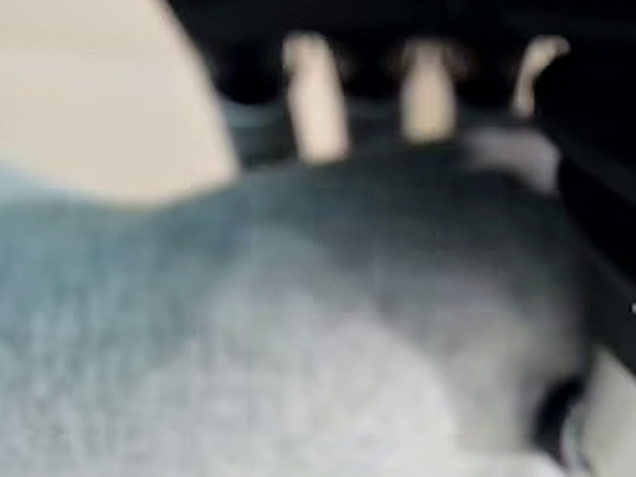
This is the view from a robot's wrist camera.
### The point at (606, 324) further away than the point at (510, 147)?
no

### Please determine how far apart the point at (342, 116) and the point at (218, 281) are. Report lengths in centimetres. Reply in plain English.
A straight line from the point at (342, 116) to the point at (218, 281) would be 5.5cm long.

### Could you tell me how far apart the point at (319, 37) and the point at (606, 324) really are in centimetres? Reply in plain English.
The point at (606, 324) lies at a distance from the point at (319, 37) of about 5.8cm.

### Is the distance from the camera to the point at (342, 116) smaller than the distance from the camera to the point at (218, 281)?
no

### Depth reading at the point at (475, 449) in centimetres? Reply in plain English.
The range from the camera to the point at (475, 449) is 8.2cm.

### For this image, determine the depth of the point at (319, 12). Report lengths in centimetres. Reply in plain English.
Looking through the camera, the point at (319, 12) is about 8.8cm away.

